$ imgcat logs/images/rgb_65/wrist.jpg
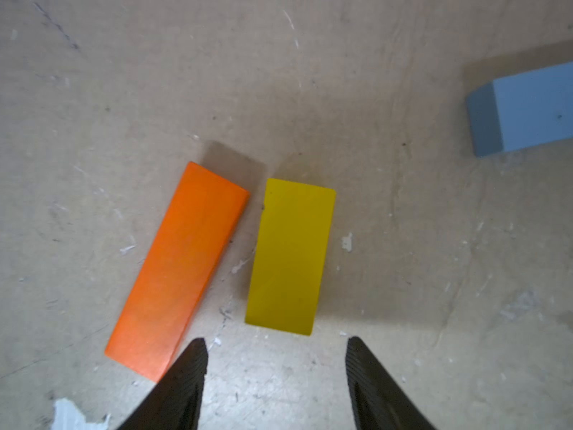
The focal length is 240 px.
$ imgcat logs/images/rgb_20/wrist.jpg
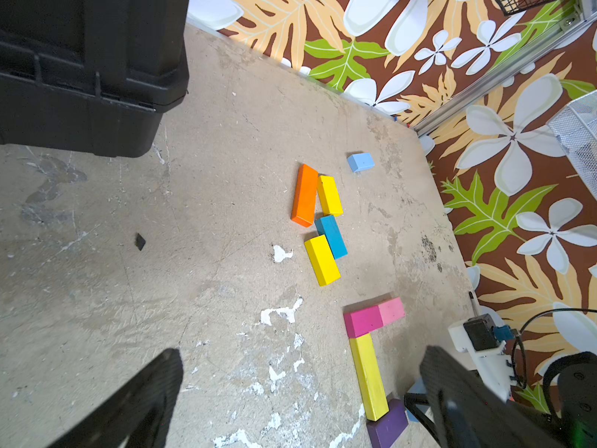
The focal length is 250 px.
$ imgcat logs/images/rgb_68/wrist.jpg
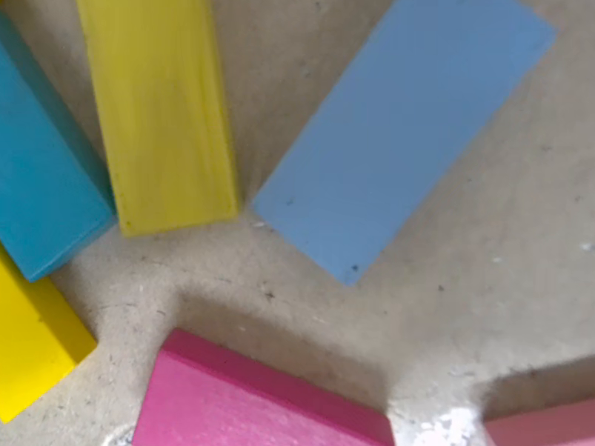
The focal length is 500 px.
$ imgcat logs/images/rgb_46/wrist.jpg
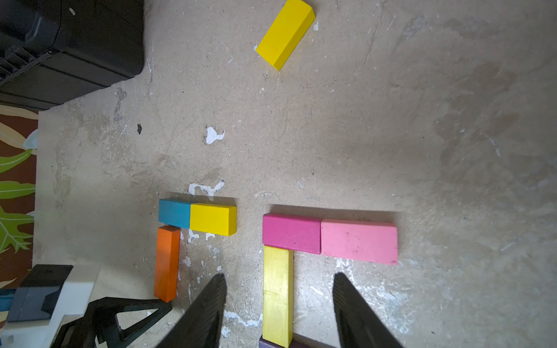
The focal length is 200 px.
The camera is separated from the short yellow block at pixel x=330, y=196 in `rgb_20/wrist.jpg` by 388 millimetres.
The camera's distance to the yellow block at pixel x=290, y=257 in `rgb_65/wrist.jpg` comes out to 104 millimetres.
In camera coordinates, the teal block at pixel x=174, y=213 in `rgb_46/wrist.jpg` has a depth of 257 millimetres.
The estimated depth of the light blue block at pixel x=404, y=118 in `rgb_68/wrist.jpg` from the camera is 111 millimetres.
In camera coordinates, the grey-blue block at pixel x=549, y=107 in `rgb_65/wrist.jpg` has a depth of 106 millimetres.
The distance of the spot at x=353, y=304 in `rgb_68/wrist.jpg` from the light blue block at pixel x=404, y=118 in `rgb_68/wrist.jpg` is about 45 millimetres.
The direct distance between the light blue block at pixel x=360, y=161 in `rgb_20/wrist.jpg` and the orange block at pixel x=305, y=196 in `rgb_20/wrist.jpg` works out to 173 millimetres.
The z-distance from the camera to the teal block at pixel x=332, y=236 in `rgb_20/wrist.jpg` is 362 millimetres.
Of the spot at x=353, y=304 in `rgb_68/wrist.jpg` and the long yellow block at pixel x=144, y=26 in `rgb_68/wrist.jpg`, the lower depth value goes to the long yellow block at pixel x=144, y=26 in `rgb_68/wrist.jpg`.
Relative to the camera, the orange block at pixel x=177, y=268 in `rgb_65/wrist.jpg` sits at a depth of 104 millimetres.
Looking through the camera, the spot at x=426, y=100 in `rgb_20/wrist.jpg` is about 685 millimetres away.
